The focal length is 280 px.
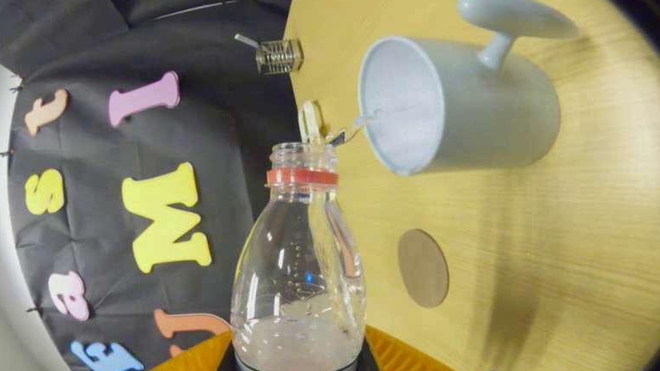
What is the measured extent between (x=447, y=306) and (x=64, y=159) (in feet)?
4.001

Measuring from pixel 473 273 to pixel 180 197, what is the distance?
2.608 feet

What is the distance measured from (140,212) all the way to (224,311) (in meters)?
0.458

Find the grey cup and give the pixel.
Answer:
(465, 108)

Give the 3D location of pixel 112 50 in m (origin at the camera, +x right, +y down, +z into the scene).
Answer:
(-0.805, -0.661, 0.725)

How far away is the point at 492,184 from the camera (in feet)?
0.671

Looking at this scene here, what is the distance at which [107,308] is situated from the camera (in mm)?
689

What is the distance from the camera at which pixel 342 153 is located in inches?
21.43

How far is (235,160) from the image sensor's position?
0.794 meters

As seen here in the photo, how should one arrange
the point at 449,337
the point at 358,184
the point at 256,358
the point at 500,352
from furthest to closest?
the point at 358,184 → the point at 449,337 → the point at 500,352 → the point at 256,358

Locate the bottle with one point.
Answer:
[297, 302]

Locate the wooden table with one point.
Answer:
(551, 312)

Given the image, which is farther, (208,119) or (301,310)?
(208,119)

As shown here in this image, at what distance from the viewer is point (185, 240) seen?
0.759 m

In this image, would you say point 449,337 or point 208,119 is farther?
point 208,119

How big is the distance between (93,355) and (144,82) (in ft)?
4.263

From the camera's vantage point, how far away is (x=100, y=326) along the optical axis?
67.3 cm

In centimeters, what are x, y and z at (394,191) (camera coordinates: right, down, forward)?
(8.9, 0.7, 38.1)

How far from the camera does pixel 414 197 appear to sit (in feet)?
1.087

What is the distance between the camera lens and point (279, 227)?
0.103 meters
